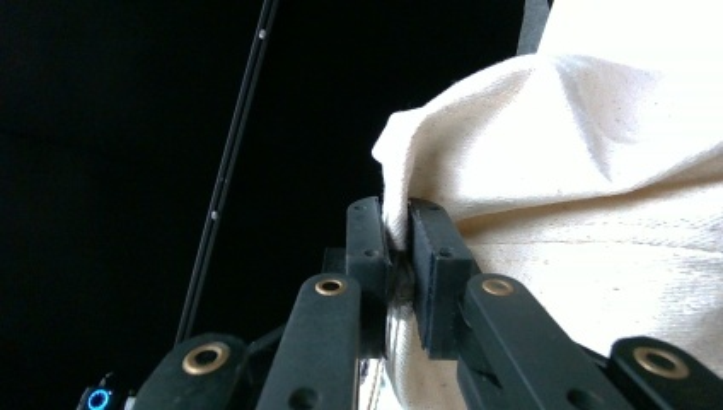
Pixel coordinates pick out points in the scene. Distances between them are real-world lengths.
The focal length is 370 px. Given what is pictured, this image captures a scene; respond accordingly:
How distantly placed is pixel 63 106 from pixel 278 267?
28.71 inches

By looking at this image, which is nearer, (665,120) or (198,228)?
(665,120)

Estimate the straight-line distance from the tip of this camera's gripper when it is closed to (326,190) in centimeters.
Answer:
111.4

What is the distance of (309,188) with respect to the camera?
3.927 feet

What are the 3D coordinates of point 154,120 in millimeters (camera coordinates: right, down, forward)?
(-565, -235, 1011)

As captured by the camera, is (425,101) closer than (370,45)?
No

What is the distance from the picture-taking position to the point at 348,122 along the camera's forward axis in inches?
46.71

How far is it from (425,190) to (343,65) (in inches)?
43.38

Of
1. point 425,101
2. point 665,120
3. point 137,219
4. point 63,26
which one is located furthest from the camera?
point 425,101

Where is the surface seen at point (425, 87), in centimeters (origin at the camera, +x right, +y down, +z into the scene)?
(22.0, -39.6, 124.3)

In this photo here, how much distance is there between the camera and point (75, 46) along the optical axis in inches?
36.05

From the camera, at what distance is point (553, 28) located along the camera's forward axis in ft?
1.836

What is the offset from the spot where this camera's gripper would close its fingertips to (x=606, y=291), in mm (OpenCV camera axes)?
(86, 25, 29)

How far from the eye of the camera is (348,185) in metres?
1.240

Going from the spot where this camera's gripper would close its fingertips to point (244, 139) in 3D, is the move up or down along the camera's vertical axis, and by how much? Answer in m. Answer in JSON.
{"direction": "up", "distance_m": 0.205}

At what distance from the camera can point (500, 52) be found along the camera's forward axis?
4.287 feet

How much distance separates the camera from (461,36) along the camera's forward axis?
4.071 feet

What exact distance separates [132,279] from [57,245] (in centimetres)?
21.0

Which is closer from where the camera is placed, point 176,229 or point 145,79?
point 145,79

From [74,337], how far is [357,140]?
104.4 centimetres

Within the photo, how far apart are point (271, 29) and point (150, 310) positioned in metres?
0.917

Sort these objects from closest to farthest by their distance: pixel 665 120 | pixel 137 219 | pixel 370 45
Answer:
pixel 665 120
pixel 137 219
pixel 370 45

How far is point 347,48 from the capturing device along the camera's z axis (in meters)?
1.128

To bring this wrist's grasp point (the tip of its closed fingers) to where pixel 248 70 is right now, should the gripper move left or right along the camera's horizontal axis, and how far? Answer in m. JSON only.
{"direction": "left", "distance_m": 0.326}

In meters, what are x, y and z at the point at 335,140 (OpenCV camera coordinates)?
(-0.080, -0.208, 1.186)

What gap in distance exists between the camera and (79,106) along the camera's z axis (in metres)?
0.951

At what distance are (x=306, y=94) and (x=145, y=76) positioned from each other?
1.416 ft
